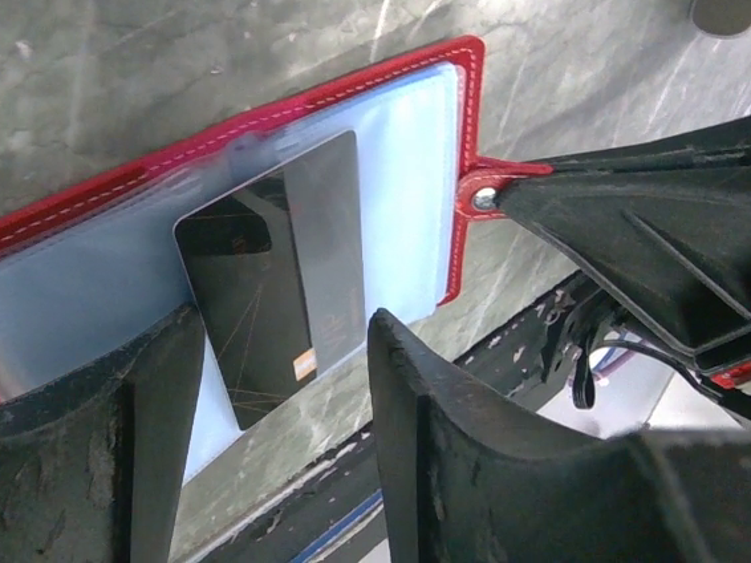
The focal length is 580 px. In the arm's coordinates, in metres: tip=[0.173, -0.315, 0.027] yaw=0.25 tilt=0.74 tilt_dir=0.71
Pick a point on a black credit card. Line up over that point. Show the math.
Black credit card: at (268, 243)
Where the gripper would land: (264, 298)
Error right in the image ≈ 0.002 m
Error up in the image ≈ 0.017 m
Image right, in the arm's axes = (cos(yaw), sin(yaw)) = (cos(0.25), sin(0.25)) = (0.969, 0.247)
Image up, in the arm's axes = (-sin(yaw), cos(yaw)) = (-0.247, 0.969)
Move = error right · image right + error up · image up = 0.002 · (0.969, 0.247) + 0.017 · (-0.247, 0.969) = (-0.002, 0.017) m
New position = tip + move = (0.173, -0.315) + (-0.002, 0.017) = (0.171, -0.298) m
Length of the move = √((-0.002)² + 0.017²) = 0.017 m
Lined up before moving (within 0.02 m)? 0.017 < 0.02, so yes
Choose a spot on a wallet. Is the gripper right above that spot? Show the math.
Wallet: at (17, 300)
Where the gripper would land: (264, 298)
Error right in the image ≈ -0.056 m
Error up in the image ≈ 0.022 m
Image right, in the arm's axes = (cos(yaw), sin(yaw)) = (cos(0.25), sin(0.25)) = (0.969, 0.247)
Image up, in the arm's axes = (-sin(yaw), cos(yaw)) = (-0.247, 0.969)
Move = error right · image right + error up · image up = -0.056 · (0.969, 0.247) + 0.022 · (-0.247, 0.969) = (-0.060, 0.007) m
New position = tip + move = (0.173, -0.315) + (-0.060, 0.007) = (0.113, -0.308) m
Length of the move = √((-0.060)² + 0.007²) = 0.060 m
Lined up (within 0.02 m)? 0.060 ≥ 0.02, so no
